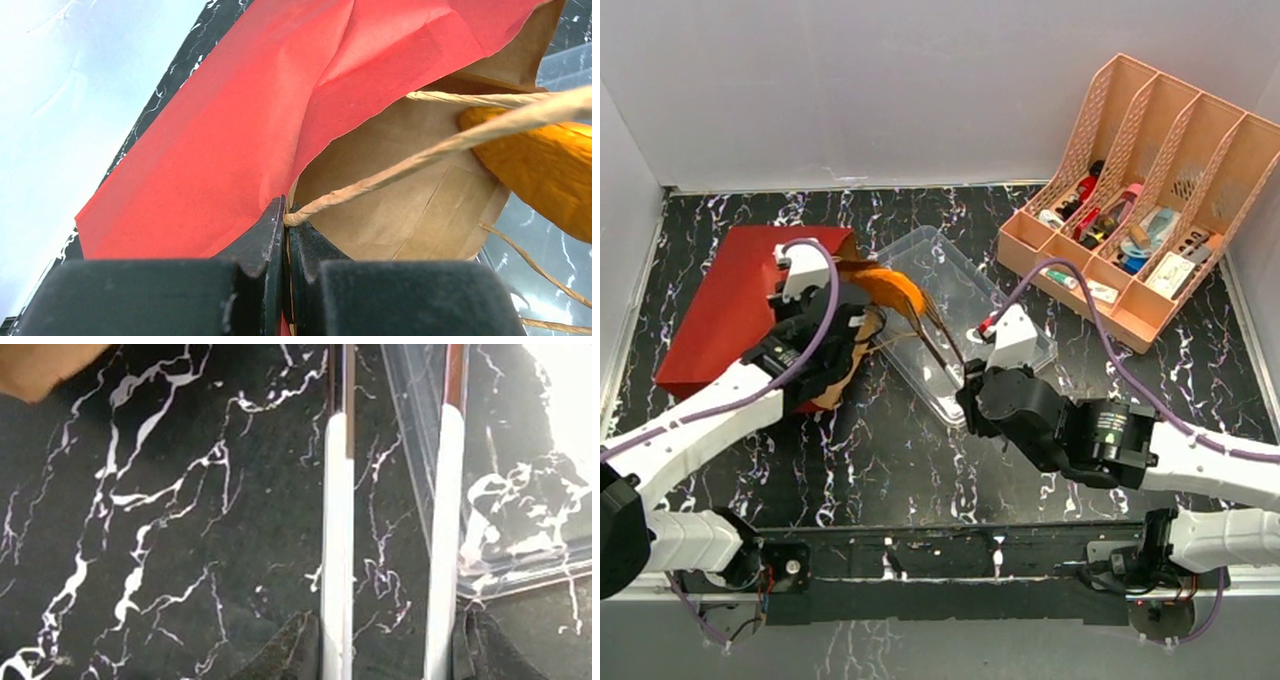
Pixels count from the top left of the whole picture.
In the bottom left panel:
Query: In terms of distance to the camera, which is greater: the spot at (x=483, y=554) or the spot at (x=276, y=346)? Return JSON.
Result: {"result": "spot at (x=276, y=346)"}
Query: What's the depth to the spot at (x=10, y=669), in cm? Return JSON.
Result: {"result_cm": 40.3}
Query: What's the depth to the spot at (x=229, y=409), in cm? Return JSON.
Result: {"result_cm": 39.9}
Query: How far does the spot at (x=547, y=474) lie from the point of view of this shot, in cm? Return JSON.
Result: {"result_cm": 33.4}
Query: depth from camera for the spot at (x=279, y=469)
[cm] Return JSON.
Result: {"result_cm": 38.1}
